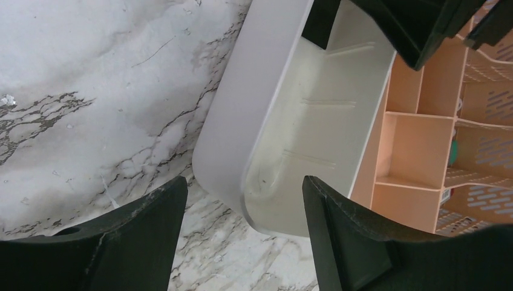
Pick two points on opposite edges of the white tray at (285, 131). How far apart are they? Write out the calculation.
True size ≈ 12.0 cm
Opposite edges: (220, 84), (367, 140)
Size in pixels = √((367 - 220)² + (140 - 84)²) = 157 px
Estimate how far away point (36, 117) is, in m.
0.147
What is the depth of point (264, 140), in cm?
24.3
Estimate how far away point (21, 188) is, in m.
0.148
